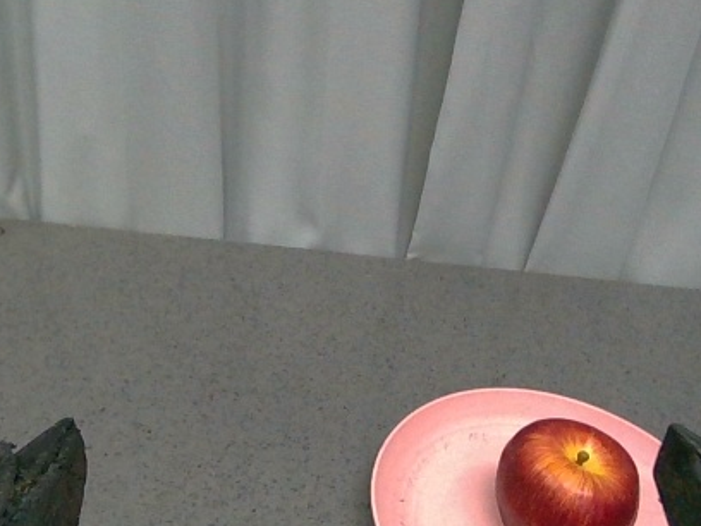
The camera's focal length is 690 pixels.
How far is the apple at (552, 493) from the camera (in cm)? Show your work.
Real span ≈ 7.8 cm
Edge pixels: (495, 493), (638, 493)
Span in pixels = 638 − 495 = 143 px
Depth = focal length × real span ÷ span in pixels = 690 × 7.8 ÷ 143 = 37.6 cm
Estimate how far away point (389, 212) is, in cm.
72.1
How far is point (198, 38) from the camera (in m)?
0.641
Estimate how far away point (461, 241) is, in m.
0.726
